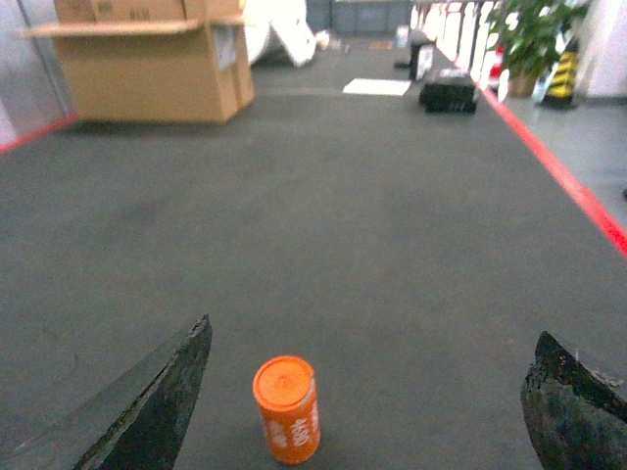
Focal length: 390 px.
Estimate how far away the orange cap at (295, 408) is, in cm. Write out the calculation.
Physical size ≈ 4.3 cm
Edges: (260, 415), (317, 405)
Size in pixels = √((317 - 260)² + (415 - 405)²) = 58 px
Distance = focal length × physical size / size in pixels = 390 × 4.3 / 58 = 28.9 cm
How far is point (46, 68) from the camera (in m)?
1.154
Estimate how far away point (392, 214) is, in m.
0.658
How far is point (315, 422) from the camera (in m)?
0.312
